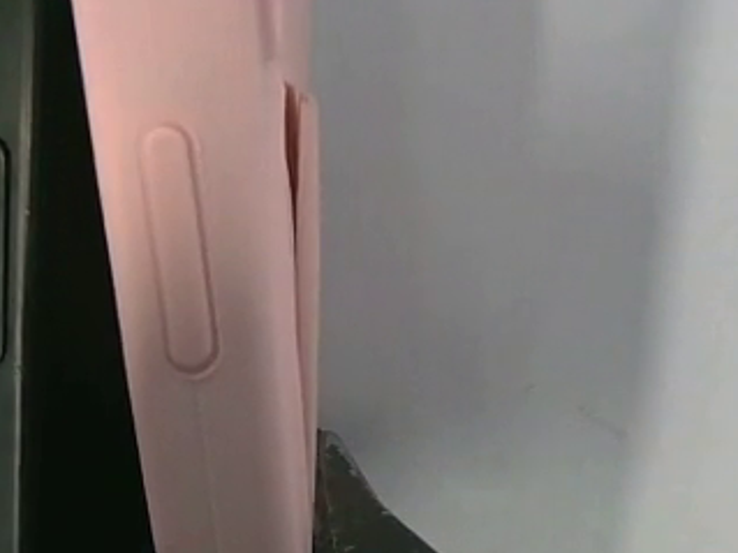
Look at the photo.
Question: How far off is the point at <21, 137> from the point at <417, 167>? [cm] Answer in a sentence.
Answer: Between the point at <417, 167> and the point at <21, 137>, the distance is 5.9 cm.

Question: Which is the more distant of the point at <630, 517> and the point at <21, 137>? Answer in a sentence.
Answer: Of the point at <630, 517> and the point at <21, 137>, the more distant from the viewpoint is the point at <630, 517>.

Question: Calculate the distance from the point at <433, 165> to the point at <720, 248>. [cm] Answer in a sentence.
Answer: As the crow flies, the point at <433, 165> to the point at <720, 248> is 4.2 cm.

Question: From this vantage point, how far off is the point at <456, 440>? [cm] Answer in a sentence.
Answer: The point at <456, 440> lies at roughly 14.3 cm from the camera.

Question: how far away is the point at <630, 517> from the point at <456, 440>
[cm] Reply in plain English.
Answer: Straight-line distance, the point at <456, 440> to the point at <630, 517>: 2.8 cm.

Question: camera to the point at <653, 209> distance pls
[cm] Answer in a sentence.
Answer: In camera coordinates, the point at <653, 209> has a depth of 13.0 cm.

